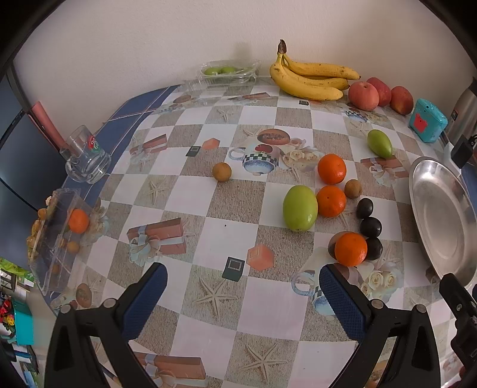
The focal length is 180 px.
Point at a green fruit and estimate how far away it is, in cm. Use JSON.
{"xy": [300, 205], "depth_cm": 18.3}
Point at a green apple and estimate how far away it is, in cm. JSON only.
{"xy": [211, 70], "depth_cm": 40.5}
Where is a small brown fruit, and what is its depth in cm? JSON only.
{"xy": [353, 189], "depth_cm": 20.0}
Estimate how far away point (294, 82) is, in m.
0.32
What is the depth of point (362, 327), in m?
0.05
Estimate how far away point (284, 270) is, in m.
0.19
